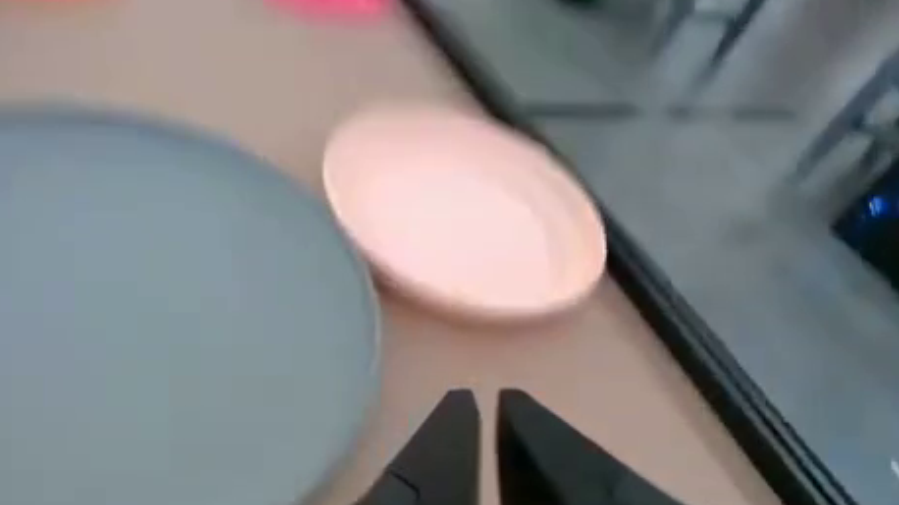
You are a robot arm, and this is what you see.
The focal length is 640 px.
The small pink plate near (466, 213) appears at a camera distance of 419 mm.
